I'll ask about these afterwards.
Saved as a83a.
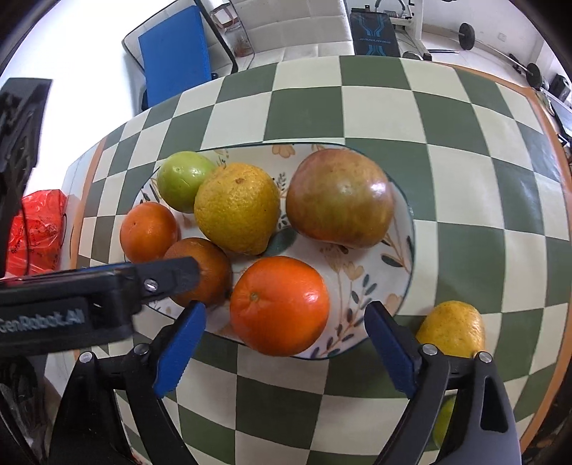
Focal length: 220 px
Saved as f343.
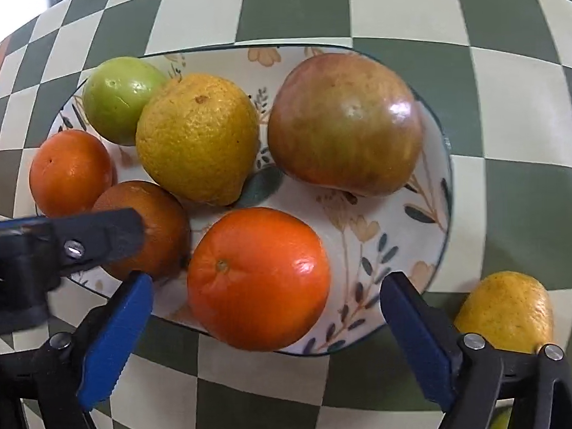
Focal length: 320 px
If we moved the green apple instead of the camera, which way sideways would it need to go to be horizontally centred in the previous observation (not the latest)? right
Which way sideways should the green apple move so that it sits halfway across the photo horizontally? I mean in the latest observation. right
